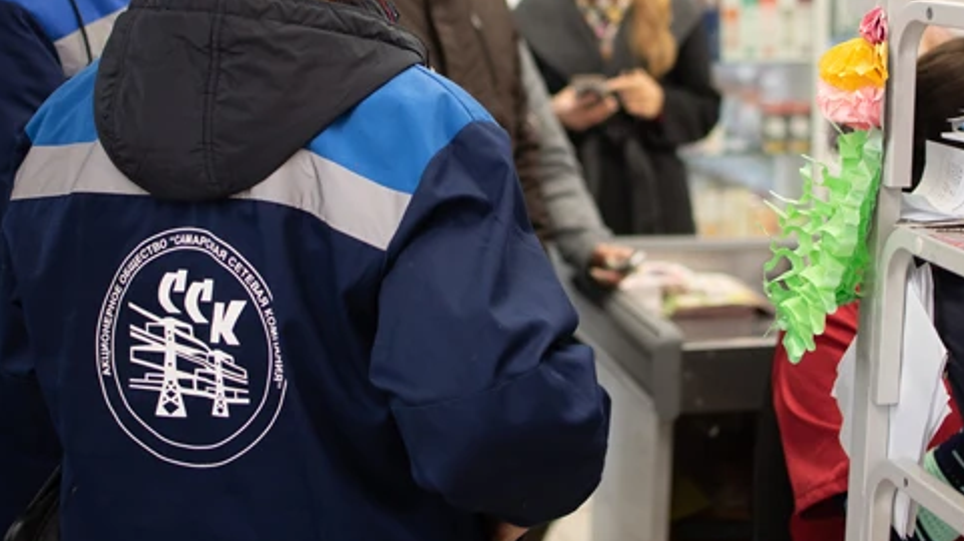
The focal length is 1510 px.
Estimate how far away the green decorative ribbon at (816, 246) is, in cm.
173.6
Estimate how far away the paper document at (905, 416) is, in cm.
173.7
